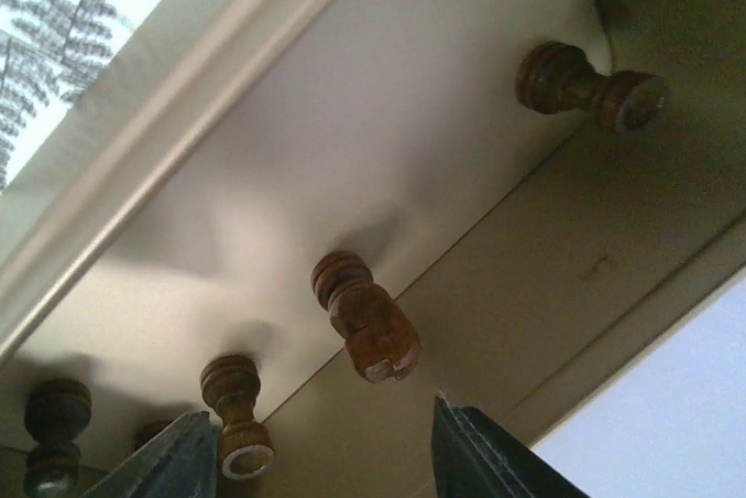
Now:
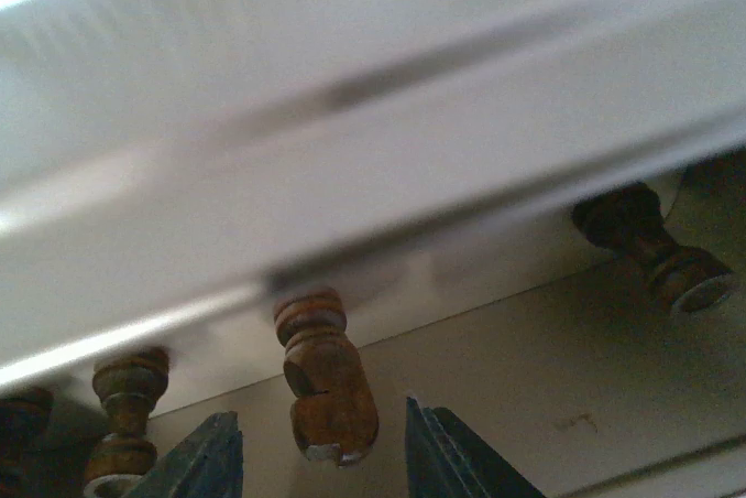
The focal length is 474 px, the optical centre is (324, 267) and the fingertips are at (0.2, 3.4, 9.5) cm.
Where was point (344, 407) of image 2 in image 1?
[382, 331]
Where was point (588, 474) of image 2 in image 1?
[620, 303]
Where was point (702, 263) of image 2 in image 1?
[623, 82]
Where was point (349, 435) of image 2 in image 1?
[393, 349]
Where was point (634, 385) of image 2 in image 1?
[635, 213]
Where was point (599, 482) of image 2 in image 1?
[631, 305]
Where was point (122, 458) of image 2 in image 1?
[238, 438]
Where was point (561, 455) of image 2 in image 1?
[593, 298]
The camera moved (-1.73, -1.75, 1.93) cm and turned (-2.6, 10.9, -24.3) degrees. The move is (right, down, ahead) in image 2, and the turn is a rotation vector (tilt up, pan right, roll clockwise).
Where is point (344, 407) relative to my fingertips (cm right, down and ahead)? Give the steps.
Match in image 1: (382, 331)
Lens distortion: small
Without the rotation = (382, 331) rotated by (2.6, -10.9, 24.3) degrees = (267, 309)
Shift in y = 309 − 407 = -98 px
Pixels from centre = 309 − 267 = 42 px
Depth = (focal length × move down − pixels from centre × move ahead) ÷ shift = (474 × (-1.75) − 42 × 1.93) ÷ (-98) = (-829.5 − 81.06) ÷ (-98) = -910.56 ÷ (-98) = 9.3 cm
Right of the camera = (x − centre x) × depth ÷ focal length = (344 − 324) × 9.3 ÷ 474 = 0.4 cm
Down from the camera = (y − centre y) × depth ÷ focal length = (407 − 267) × 9.3 ÷ 474 = 2.7 cm
From the fingertips = (right, down, depth) − fingertips = (0.4, 2.7, 9.3) − (0.2, 3.4, 9.5) = (0.2, -0.7, -0.2) cm
If I closed now, would that point be between the fingertips? yes
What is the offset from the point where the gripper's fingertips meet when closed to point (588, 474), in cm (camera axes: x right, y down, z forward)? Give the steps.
Match in image 1: (620, 303)
Lens distortion: small
Without the rotation = (620, 303) rotated by (2.6, -10.9, 24.3) degrees = (476, 370)
Shift in x = 476 − 588 = -112 px
Pixels from centre = 476 − 324 = 152 px
Depth = (focal length × move right − pixels from centre × move ahead) ÷ shift = (474 × (-1.73) − 152 × 1.93) ÷ (-112) = (-820.02 − 293.36) ÷ (-112) = -1113.38 ÷ (-112) = 9.9 cm
Right of the camera = (x − centre x) × depth ÷ focal length = (588 − 324) × 9.9 ÷ 474 = 5.5 cm
Down from the camera = (y − centre y) × depth ÷ focal length = (474 − 267) × 9.9 ÷ 474 = 4.3 cm
From the fingertips = (right, down, depth) − fingertips = (5.5, 4.3, 9.9) − (0.2, 3.4, 9.5) = (5.3, 0.9, 0.4) cm
If I closed now, would that point be between the fingertips? no
